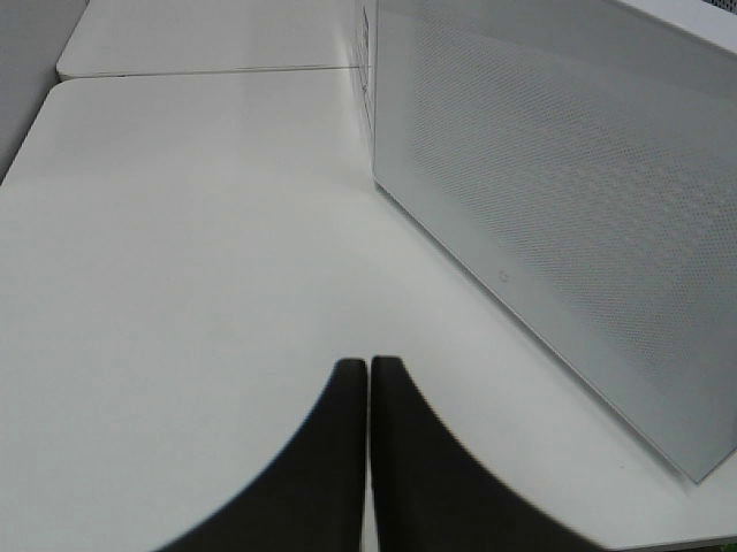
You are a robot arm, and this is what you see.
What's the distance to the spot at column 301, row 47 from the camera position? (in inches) ~28.6 inches
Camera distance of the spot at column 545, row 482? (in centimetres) ~35.8 centimetres
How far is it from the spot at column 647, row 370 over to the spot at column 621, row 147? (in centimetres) ~13.8 centimetres
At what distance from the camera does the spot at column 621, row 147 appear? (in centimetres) ~29.0 centimetres
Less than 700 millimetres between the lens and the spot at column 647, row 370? yes
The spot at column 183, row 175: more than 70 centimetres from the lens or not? no
